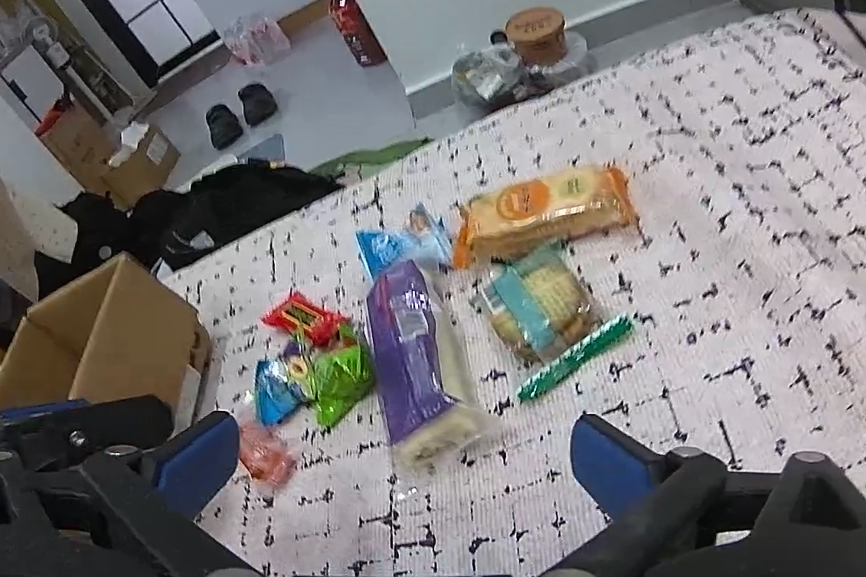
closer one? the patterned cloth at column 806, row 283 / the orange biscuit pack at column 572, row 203 patterned cloth
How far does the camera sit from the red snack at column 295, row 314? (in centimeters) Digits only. 38
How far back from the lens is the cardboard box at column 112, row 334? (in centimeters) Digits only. 33
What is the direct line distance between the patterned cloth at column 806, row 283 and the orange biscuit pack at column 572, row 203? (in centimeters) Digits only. 13
